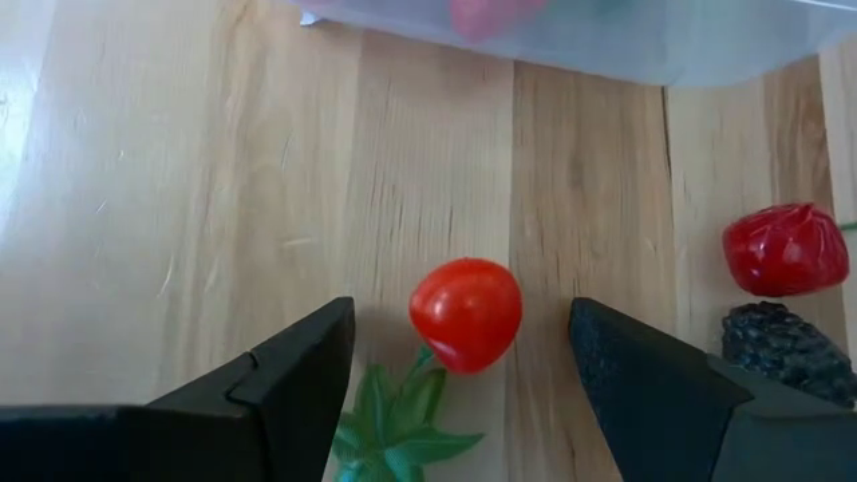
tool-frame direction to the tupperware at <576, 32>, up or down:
up
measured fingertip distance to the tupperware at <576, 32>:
9 centimetres
